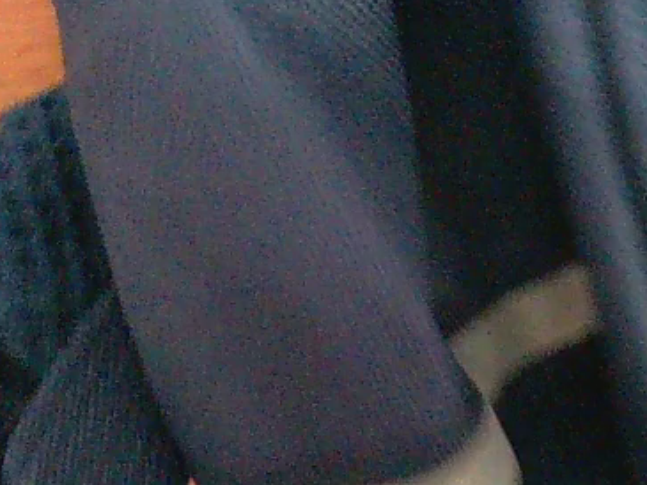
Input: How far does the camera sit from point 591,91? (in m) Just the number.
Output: 0.088
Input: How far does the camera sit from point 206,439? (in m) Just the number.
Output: 0.086
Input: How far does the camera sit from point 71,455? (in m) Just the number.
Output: 0.084
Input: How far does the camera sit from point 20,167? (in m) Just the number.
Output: 0.094
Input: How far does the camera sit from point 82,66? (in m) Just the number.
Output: 0.087
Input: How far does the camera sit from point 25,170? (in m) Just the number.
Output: 0.094
